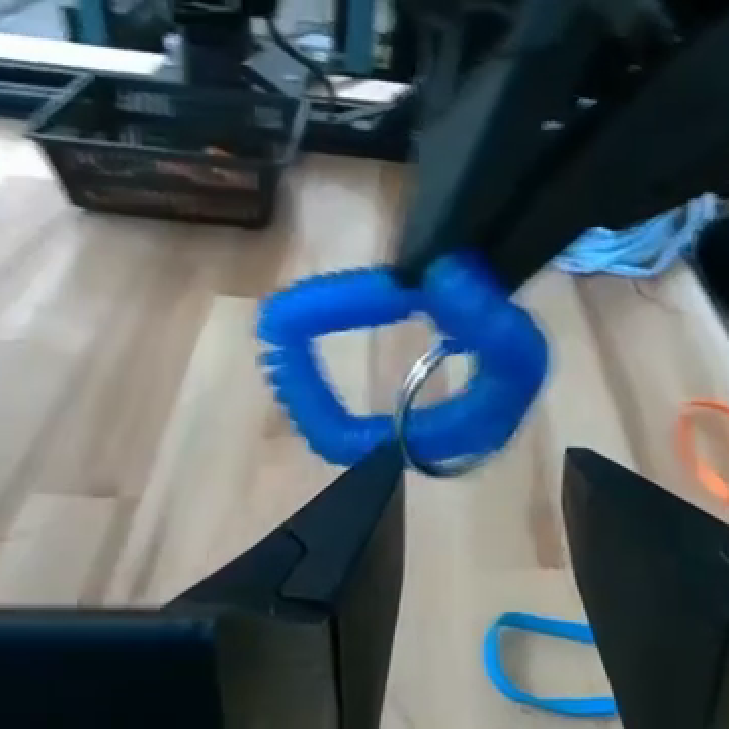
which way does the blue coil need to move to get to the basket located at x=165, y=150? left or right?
Left.
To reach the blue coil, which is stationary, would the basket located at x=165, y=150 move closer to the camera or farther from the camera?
Closer.
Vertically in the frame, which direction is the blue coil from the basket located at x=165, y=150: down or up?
Down.
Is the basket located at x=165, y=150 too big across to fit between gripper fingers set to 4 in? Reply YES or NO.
YES.
